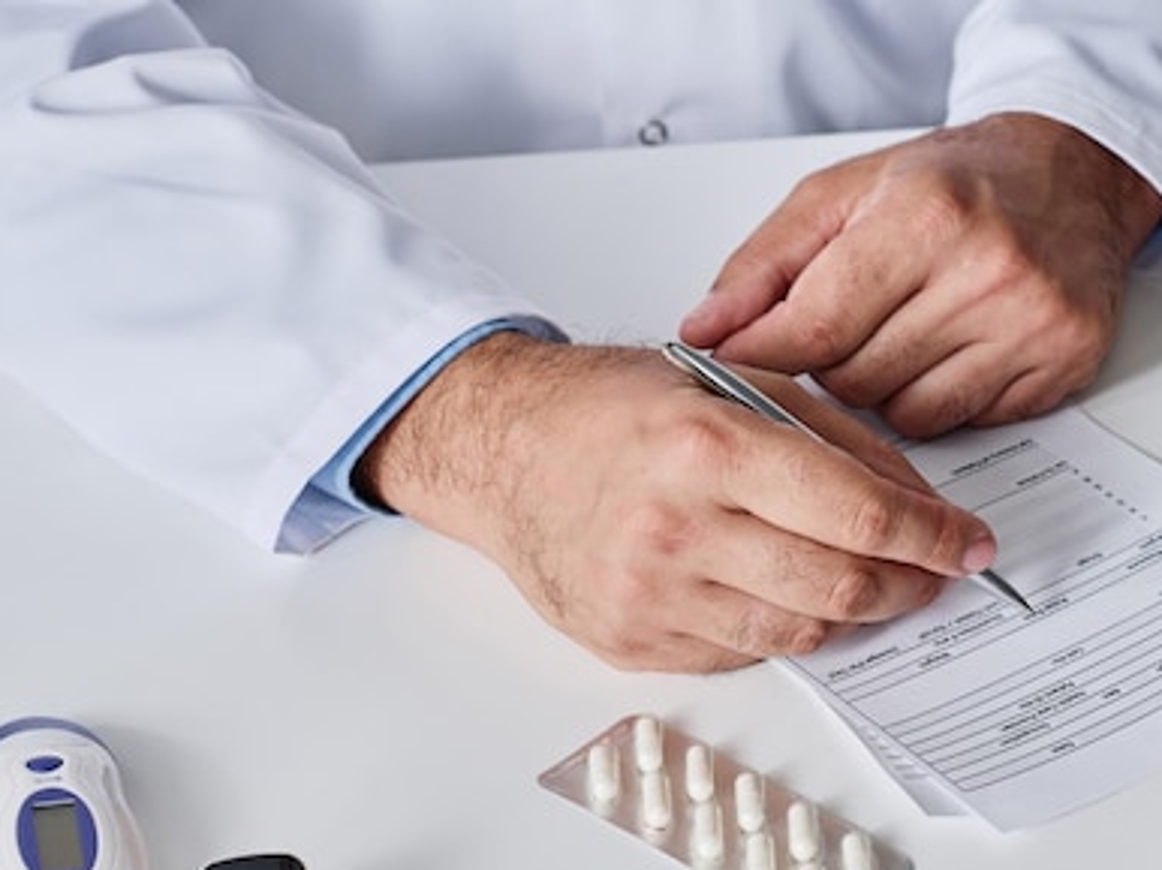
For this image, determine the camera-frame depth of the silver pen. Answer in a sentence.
As far as I can tell, the silver pen is 101.8 cm from the camera.

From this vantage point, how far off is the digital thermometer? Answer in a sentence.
The depth of the digital thermometer is 93.3 cm.

